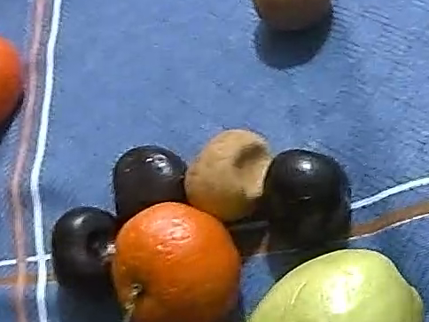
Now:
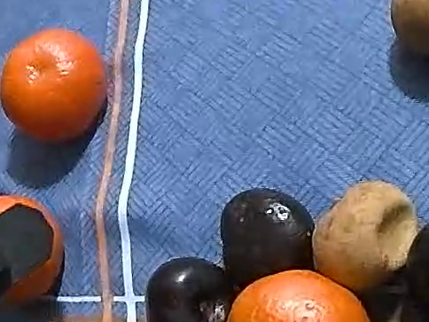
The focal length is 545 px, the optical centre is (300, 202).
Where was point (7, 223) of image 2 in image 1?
moved
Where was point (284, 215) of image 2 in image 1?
[161, 162]
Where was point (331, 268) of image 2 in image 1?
[199, 200]
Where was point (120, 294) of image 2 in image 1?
[32, 255]
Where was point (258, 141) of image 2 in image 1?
[147, 113]
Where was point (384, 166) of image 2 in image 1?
[249, 123]
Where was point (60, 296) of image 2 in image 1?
out of view
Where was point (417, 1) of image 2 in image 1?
out of view
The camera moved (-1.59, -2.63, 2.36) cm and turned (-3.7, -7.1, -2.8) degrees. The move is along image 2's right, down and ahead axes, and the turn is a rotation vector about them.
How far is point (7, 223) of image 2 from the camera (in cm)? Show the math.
In image 1: it moved, so can't triangulate
Depth by eye ≈ 13.8 cm
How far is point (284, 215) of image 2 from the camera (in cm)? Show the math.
In image 1: (161, 162)
Lens distortion: small
Without the rotation = (161, 162) rotated by (3.7, 7.1, 2.8) degrees = (233, 123)
Shift in y = 123 − 215 = -92 px
Pixels from centre = 123 − 202 = -79 px
Depth = (focal length × move down − pixels from centre × move ahead) / shift = (545 × (-2.63) − (-79) × 2.36) / (-92) = (-1433.35 − (-186.44)) / (-92) = -1246.91 / (-92) = 13.6 cm
